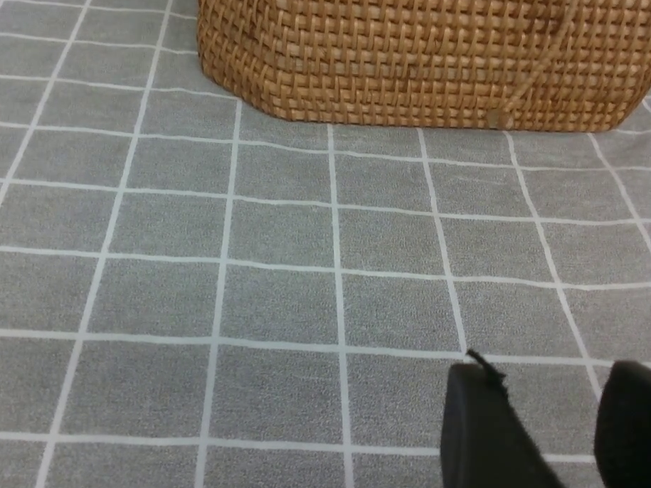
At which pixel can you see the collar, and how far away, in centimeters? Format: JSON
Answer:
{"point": null, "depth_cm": null}
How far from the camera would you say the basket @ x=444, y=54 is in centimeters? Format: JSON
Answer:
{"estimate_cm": 31}
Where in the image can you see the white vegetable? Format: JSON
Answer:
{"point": null}
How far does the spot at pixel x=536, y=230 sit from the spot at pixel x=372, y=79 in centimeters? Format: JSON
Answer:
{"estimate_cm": 10}
